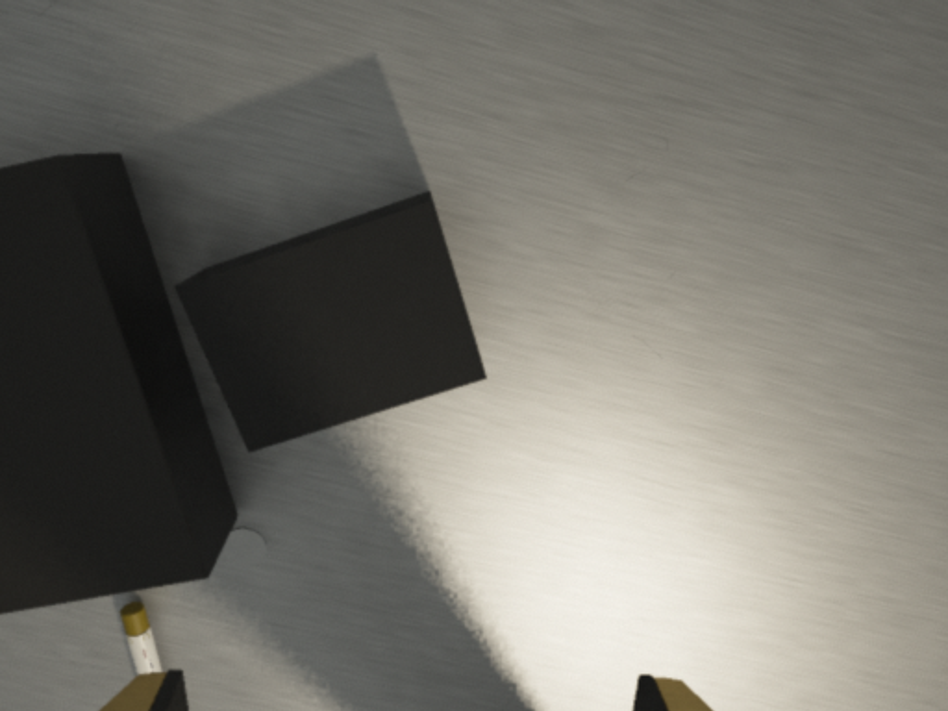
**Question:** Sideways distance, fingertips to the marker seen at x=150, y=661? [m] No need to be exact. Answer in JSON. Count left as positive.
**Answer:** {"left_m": 0.14}

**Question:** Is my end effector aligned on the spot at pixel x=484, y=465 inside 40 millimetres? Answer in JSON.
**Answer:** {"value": false}

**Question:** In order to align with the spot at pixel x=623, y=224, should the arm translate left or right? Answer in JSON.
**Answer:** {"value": "right"}

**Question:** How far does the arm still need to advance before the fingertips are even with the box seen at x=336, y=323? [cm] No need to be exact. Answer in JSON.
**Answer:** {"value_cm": 20}

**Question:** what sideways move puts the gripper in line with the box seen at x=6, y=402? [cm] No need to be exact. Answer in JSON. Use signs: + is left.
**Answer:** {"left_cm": 16}

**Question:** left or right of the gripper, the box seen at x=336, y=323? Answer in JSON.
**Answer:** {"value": "left"}

